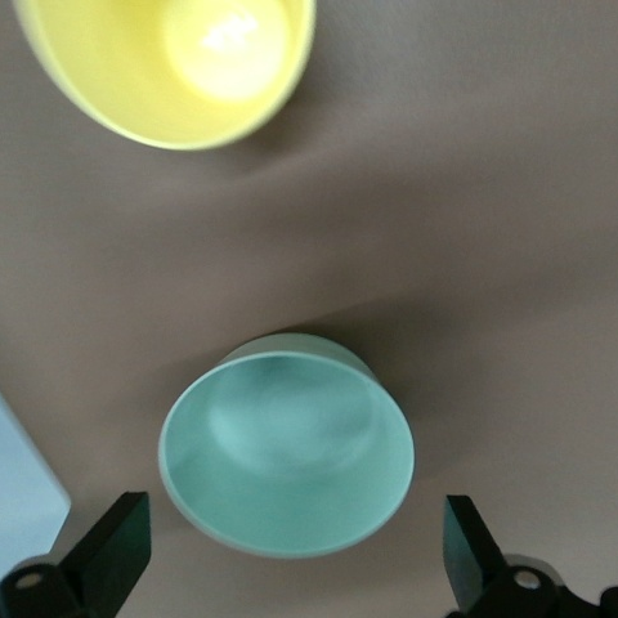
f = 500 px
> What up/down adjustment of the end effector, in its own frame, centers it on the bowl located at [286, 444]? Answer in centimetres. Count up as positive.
-2.5
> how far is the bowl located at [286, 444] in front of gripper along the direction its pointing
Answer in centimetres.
12.5
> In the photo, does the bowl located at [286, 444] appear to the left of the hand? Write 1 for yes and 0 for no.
1
